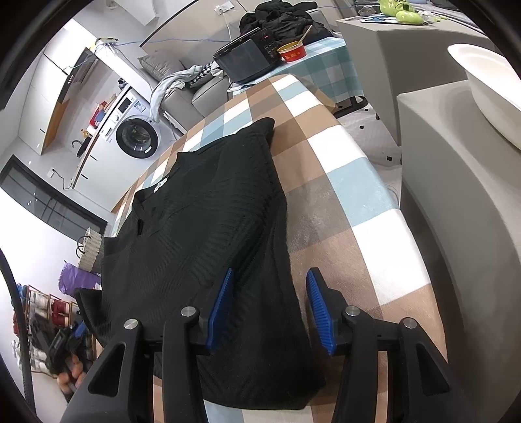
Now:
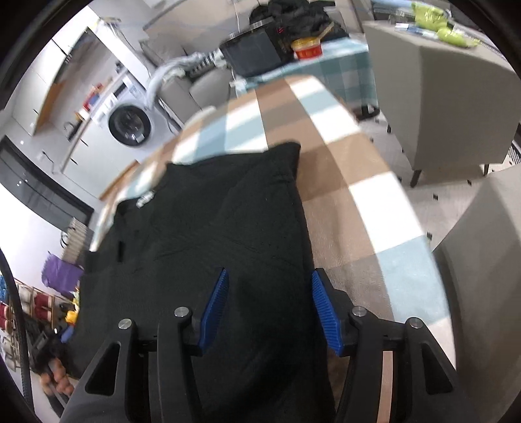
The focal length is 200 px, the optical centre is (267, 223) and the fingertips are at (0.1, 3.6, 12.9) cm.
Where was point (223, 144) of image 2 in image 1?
[221, 133]
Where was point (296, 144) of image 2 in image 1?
[270, 118]
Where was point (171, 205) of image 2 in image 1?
[182, 182]
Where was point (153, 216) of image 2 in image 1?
[167, 194]
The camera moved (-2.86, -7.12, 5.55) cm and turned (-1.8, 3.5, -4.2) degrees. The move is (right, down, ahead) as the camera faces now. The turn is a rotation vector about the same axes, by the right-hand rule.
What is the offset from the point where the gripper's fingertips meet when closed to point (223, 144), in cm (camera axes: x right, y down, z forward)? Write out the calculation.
Same point in image 1: (221, 133)
Lens distortion: too large to triangulate
Estimated depth ≈ 30.1 cm
Right of the camera ≈ -7.3 cm
Down from the camera ≈ -12.9 cm
From the fingertips = (right, down, depth) − fingertips = (-7.3, -12.9, 30.1) − (0.1, 3.6, 12.9) = (-7.4, -16.5, 17.2) cm
Would closing now pinch that exact spot? no
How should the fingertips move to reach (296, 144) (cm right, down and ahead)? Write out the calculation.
Same point in image 1: (270, 118)
Lens distortion: too large to triangulate
Estimated depth ≈ 19.0 cm
Right of the camera ≈ 2.9 cm
Down from the camera ≈ -8.1 cm
From the fingertips = (right, down, depth) − fingertips = (2.9, -8.1, 19.0) − (0.1, 3.6, 12.9) = (2.8, -11.7, 6.1) cm
Would closing now pinch that exact spot? no
